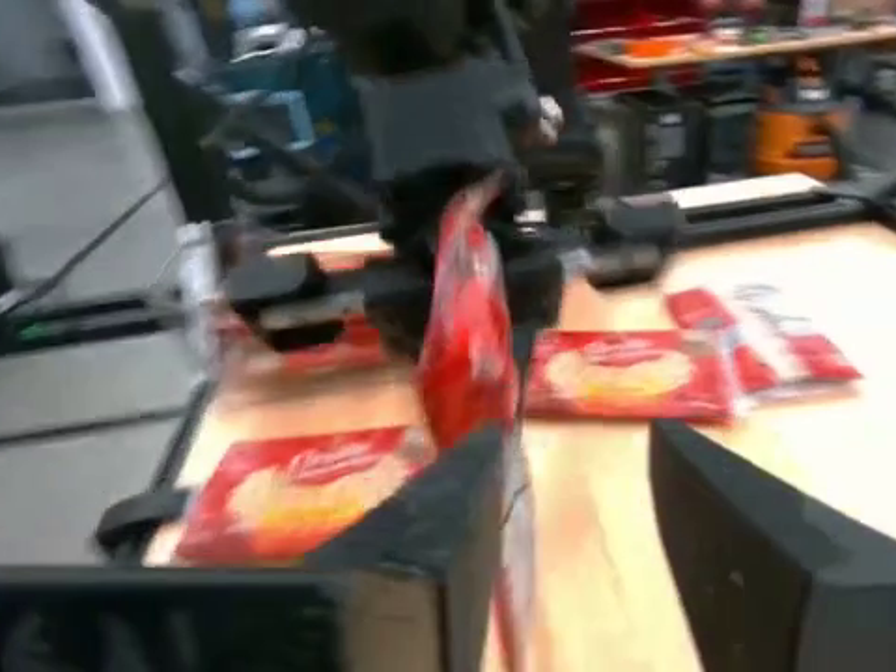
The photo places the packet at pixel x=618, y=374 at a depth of 46.1cm.
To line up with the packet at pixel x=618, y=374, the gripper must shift right.
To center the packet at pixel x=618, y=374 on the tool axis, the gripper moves 6.7cm to the right and 13.2cm down.
